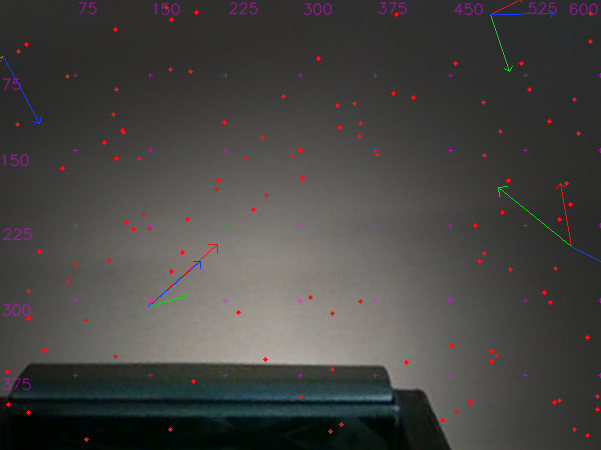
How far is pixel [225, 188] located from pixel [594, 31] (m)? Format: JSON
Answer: {"answer_m": 0.130}
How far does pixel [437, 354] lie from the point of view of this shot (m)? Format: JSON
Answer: {"answer_m": 0.272}
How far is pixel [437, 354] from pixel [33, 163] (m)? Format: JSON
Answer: {"answer_m": 0.155}
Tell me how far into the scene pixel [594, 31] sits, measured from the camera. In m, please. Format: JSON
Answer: {"answer_m": 0.241}
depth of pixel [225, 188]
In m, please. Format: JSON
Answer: {"answer_m": 0.252}
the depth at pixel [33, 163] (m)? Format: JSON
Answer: {"answer_m": 0.247}
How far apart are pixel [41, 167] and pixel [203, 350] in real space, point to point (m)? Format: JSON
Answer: {"answer_m": 0.086}
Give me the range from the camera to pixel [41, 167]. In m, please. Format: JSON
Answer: {"answer_m": 0.248}
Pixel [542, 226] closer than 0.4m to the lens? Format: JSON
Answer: {"answer": true}
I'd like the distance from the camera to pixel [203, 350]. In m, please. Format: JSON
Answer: {"answer_m": 0.270}
